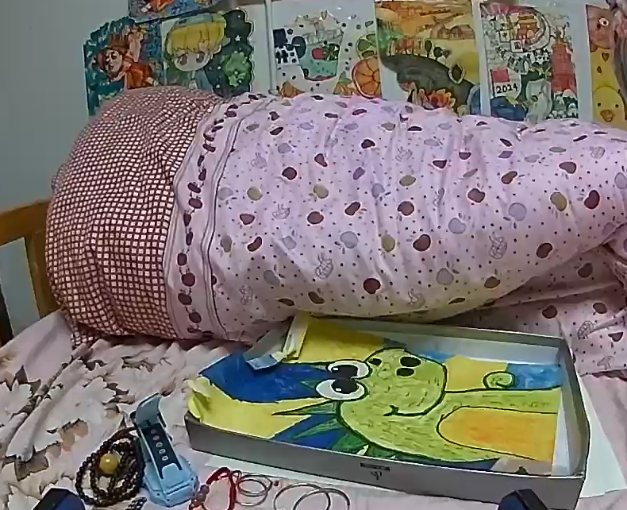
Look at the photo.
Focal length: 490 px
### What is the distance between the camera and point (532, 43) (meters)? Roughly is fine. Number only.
1.14

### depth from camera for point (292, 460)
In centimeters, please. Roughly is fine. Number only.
37

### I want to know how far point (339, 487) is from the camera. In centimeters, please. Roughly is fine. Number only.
36

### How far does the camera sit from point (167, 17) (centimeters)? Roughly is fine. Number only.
121

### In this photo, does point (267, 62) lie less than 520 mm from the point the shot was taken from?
No.

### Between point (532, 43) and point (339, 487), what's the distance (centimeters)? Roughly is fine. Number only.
124

